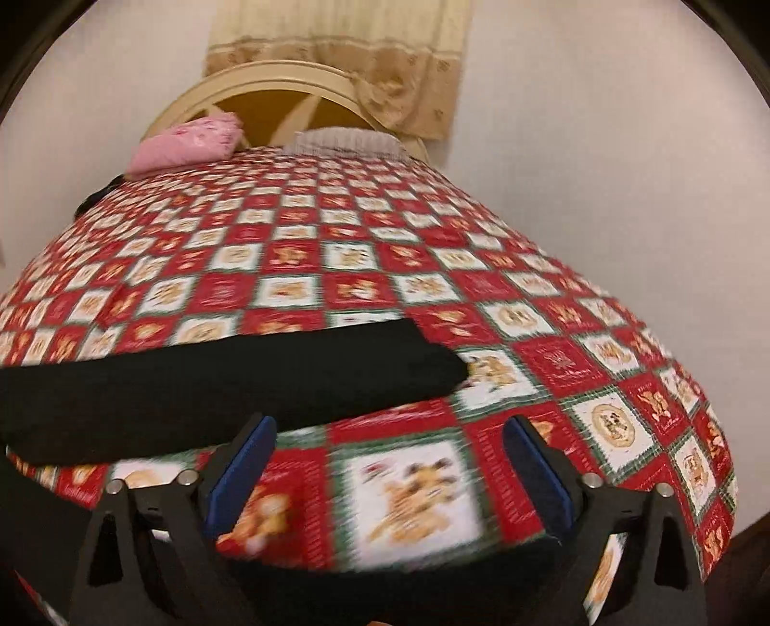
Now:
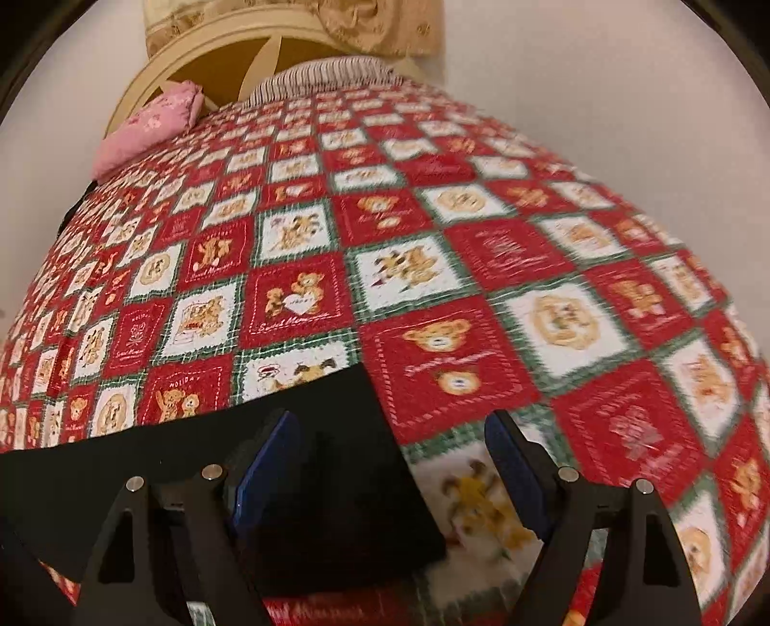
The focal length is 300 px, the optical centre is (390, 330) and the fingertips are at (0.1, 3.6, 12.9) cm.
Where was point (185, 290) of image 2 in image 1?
[268, 273]
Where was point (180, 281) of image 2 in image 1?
[263, 267]
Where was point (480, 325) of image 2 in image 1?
[470, 314]
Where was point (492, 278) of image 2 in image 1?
[476, 296]
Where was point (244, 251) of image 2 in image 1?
[316, 260]
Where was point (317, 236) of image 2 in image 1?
[368, 262]
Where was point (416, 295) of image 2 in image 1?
[433, 299]
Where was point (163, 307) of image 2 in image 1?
[249, 279]
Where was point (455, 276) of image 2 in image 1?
[455, 294]
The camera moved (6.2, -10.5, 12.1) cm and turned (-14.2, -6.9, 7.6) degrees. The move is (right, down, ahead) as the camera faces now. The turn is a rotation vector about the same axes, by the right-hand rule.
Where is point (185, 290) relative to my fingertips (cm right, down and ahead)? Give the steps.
Match in image 1: (268, 273)
Lens distortion: too large to triangulate
Depth by eye ≈ 22.5 cm
Right of the camera ≈ -18.7 cm
Down from the camera ≈ -3.7 cm
Offset = (right, down, depth) − fingertips = (-18.7, -3.7, 22.5) − (0.1, 3.6, 12.9) = (-18.8, -7.3, 9.6) cm
Would the fingertips close on that exact spot? no
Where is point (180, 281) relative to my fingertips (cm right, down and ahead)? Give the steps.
Match in image 1: (263, 267)
Lens distortion: too large to triangulate
Depth by eye ≈ 23.4 cm
Right of the camera ≈ -20.3 cm
Down from the camera ≈ -4.7 cm
Offset = (right, down, depth) − fingertips = (-20.3, -4.7, 23.4) − (0.1, 3.6, 12.9) = (-20.4, -8.3, 10.5) cm
Would the fingertips close on that exact spot? no
